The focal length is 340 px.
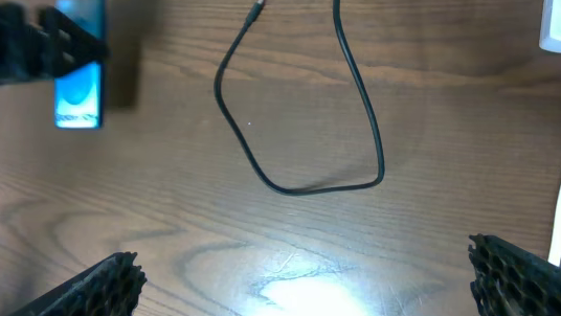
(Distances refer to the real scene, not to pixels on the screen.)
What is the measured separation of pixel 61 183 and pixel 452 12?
20.25 inches

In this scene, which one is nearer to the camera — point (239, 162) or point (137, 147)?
point (239, 162)

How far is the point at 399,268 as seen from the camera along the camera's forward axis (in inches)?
12.32

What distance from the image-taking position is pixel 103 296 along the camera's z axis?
0.086m

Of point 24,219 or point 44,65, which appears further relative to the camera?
point 24,219

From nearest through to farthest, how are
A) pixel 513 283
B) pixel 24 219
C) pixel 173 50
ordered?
pixel 513 283 < pixel 173 50 < pixel 24 219

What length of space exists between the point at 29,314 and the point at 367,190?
29.4 cm

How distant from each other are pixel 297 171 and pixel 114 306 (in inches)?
10.71

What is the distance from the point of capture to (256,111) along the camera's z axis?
1.236ft

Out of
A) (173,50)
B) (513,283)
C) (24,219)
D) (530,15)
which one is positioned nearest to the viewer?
(513,283)

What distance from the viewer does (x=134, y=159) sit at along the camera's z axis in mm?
427

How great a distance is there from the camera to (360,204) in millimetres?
330

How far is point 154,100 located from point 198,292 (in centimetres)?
23.3

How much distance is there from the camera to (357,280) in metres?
0.324

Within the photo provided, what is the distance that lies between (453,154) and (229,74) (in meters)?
0.252

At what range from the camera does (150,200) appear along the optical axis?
414mm

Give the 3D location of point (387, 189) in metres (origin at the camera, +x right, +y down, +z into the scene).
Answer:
(0.103, 0.030, 0.322)

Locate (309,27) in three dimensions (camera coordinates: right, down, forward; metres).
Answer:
(0.032, -0.142, 0.365)

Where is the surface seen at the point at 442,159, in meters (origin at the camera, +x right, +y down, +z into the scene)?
(0.150, 0.001, 0.308)

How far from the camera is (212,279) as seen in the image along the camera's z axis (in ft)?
1.234

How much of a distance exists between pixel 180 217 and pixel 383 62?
280 mm

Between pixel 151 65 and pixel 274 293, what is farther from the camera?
pixel 151 65

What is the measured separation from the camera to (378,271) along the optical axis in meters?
0.319
